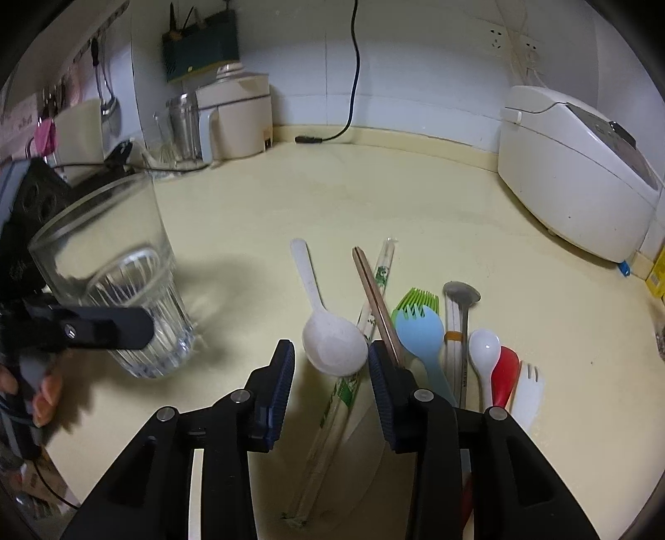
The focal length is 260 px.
Tell which is farther away: the cream appliance seen at column 233, row 116 or the metal spoon seen at column 461, row 295.
Answer:
cream appliance
Check the photo: how much farther is the steel canister seen at column 183, row 125 than the blue spork seen at column 420, row 332? In meters, please.
Answer:
0.278
What's the spatial distance between the steel canister seen at column 183, row 125 and the spot at column 235, row 234? In meters, please.
Answer:
0.412
distance from camera to the spot at column 499, row 357? In meters, please.
Answer:
0.133
what depth is the green brush seen at column 418, row 299 at
In meters, please.
Answer:
0.170
The white fork seen at column 528, row 386 vs the spot at column 169, row 154, which is nearer the lens?
Answer:
white fork seen at column 528, row 386
what depth is the spot at column 463, row 279 at
In meters, please.
Answer:
0.200
Which sits closer to the camera, the spot at column 235, row 234 or the spot at column 259, row 398, in this frame?
Answer:
spot at column 259, row 398
